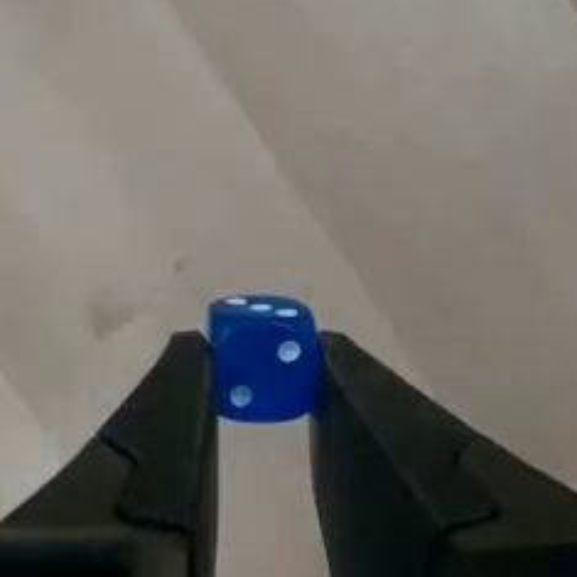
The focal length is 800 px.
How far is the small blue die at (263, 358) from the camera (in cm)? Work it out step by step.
Physical size ≈ 1.3 cm
Edge pixels: (214, 358), (320, 358)
Size in pixels = 320 − 214 = 106 px
Depth = focal length × physical size / size in pixels = 800 × 1.3 / 106 = 9.8 cm
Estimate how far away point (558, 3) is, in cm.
21.1
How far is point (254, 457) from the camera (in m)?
0.27
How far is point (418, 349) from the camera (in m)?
0.24
